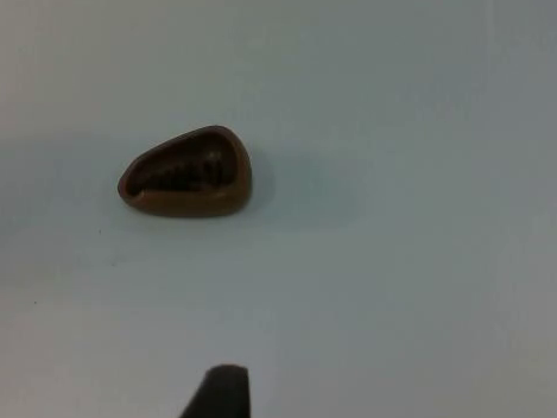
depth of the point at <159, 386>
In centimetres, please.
About 42.4cm
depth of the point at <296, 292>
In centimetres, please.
About 46.1cm
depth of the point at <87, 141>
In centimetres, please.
About 56.7cm
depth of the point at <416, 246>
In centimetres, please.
About 47.9cm
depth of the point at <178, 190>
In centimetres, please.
About 51.3cm
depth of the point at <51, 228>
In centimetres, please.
About 51.0cm
